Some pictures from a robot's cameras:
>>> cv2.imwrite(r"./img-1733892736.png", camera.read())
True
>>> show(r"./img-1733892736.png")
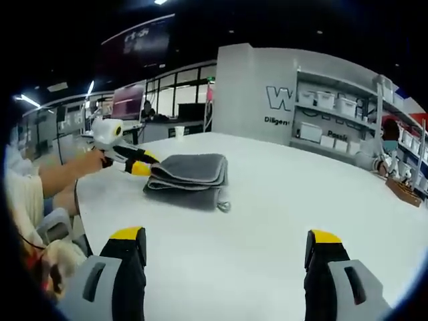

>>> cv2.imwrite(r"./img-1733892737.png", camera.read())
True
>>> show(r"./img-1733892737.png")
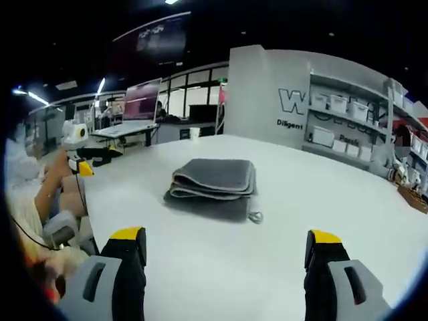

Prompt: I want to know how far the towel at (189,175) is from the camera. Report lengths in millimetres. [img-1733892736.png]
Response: The towel at (189,175) sits about 296 millimeters away.

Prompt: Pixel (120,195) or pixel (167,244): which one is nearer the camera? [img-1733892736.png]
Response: The closer one is pixel (167,244).

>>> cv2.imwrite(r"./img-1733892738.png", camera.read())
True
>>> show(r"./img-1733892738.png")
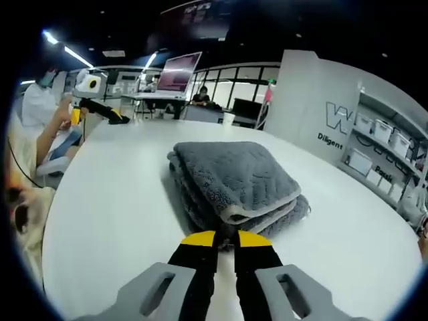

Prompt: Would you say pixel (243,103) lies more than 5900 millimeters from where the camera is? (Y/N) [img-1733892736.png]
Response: N

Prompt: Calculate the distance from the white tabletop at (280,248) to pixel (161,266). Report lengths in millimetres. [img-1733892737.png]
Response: Somewhere around 190 millimeters.

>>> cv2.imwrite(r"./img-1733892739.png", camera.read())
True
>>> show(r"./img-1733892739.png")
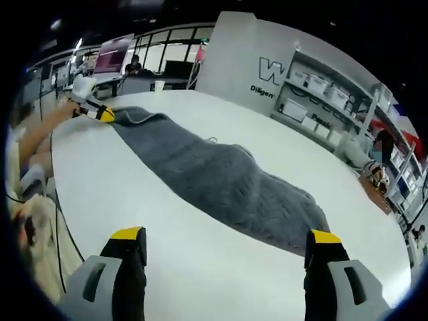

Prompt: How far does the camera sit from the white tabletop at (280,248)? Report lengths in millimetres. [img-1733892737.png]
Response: Looks like 194 millimeters.

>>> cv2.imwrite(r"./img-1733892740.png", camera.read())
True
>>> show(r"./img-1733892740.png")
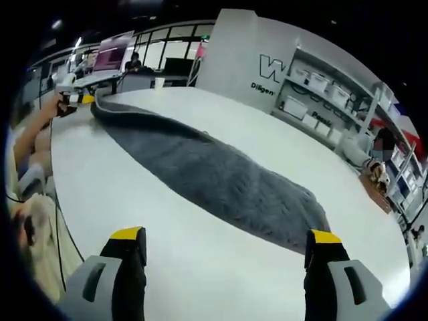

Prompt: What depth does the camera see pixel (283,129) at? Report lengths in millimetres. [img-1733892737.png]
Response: I'd say 2534 millimeters.

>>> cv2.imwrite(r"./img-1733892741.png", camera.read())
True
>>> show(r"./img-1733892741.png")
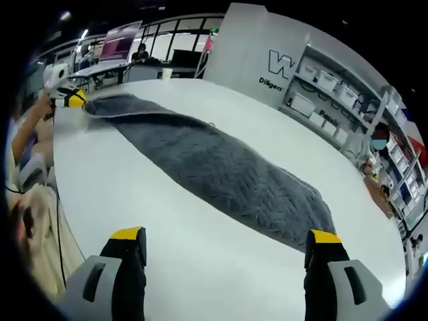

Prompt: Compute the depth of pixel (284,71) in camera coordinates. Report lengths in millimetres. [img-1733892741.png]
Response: I'd say 1975 millimeters.

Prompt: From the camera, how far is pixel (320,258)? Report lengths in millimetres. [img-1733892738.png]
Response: Estimated at 123 millimeters.

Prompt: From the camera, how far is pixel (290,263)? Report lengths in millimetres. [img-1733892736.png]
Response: Its depth is about 163 millimeters.

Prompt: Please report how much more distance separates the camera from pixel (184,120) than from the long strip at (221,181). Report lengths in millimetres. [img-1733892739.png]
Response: Looks like 221 millimeters.

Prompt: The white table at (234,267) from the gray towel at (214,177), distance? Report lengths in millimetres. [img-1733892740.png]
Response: ~159 millimeters

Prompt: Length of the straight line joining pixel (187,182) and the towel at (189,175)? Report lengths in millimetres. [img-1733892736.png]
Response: Just about 17 millimeters.

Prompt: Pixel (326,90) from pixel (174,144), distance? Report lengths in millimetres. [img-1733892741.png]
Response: They're about 2163 millimeters apart.

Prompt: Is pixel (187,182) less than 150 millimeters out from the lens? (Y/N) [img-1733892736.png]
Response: N

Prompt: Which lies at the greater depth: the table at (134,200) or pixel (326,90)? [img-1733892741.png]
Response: It would be pixel (326,90).

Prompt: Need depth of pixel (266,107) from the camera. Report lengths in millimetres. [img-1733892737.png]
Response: Around 2555 millimeters.

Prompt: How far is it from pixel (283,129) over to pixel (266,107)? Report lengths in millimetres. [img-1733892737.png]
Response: Close to 556 millimeters.

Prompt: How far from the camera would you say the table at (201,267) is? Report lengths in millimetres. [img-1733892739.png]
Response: It's 137 millimeters away.

